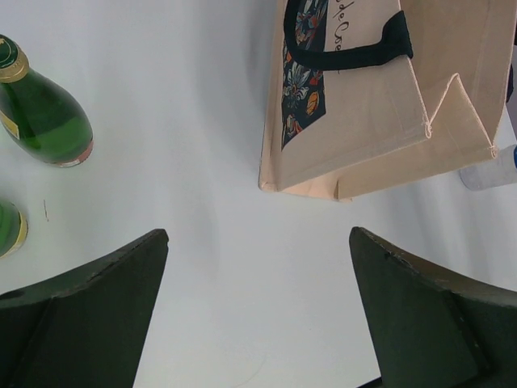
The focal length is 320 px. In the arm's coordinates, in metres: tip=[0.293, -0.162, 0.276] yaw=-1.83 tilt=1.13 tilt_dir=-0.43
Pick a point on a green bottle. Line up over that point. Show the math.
Green bottle: at (44, 119)
Where the gripper would land: (189, 253)
Offset right in the image ≈ -0.138 m
Offset up in the image ≈ 0.105 m
Image right, in the arm's axes = (cos(yaw), sin(yaw)) = (cos(-1.83), sin(-1.83)) = (-0.256, -0.967)
Image up, in the arm's axes = (-sin(yaw), cos(yaw)) = (0.967, -0.256)
Move = offset right × image right + offset up × image up = -0.138 × (-0.256, -0.967) + 0.105 × (0.967, -0.256) = (0.137, 0.107) m
New position = tip + move = (0.293, -0.162) + (0.137, 0.107) = (0.430, -0.055) m
Length of the move = √(0.137² + 0.107²) = 0.174 m
Already lined up (within 0.02 m)? 0.174 ≥ 0.02, so no
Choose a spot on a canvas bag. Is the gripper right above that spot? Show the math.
Canvas bag: at (390, 120)
Where the gripper would land: (189, 253)
Offset right in the image ≈ 0.124 m
Offset up in the image ≈ 0.095 m
Image right, in the arm's axes = (cos(yaw), sin(yaw)) = (cos(-1.83), sin(-1.83)) = (-0.256, -0.967)
Image up, in the arm's axes = (-sin(yaw), cos(yaw)) = (0.967, -0.256)
Move = offset right × image right + offset up × image up = 0.124 × (-0.256, -0.967) + 0.095 × (0.967, -0.256) = (0.060, -0.144) m
New position = tip + move = (0.293, -0.162) + (0.060, -0.144) = (0.353, -0.306) m
Length of the move = √(0.060² + (-0.144)²) = 0.156 m
Lined up (within 0.02 m)? 0.156 ≥ 0.02, so no
